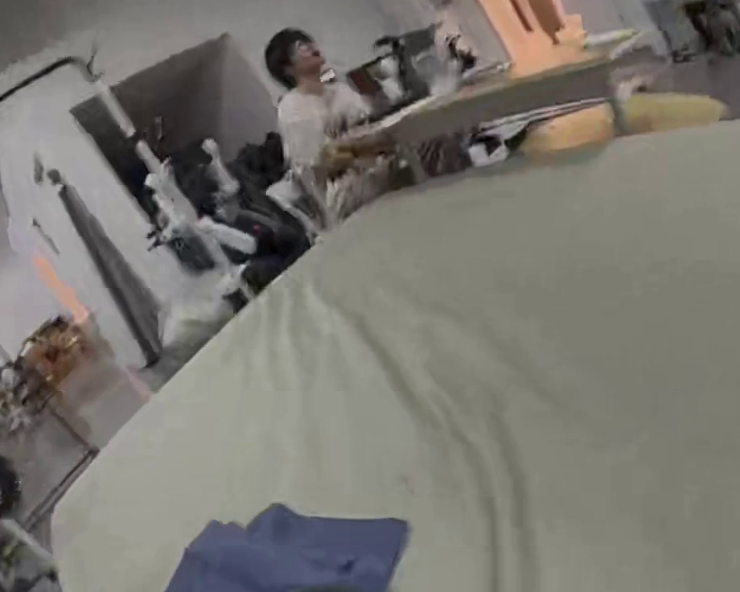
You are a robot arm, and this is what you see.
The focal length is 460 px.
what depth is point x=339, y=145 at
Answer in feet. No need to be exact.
5

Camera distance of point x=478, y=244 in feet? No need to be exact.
2

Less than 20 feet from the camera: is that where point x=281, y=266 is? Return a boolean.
true

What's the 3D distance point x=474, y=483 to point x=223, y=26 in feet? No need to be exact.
17

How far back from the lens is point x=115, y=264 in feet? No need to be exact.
11

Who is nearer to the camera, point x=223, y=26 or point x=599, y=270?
point x=599, y=270

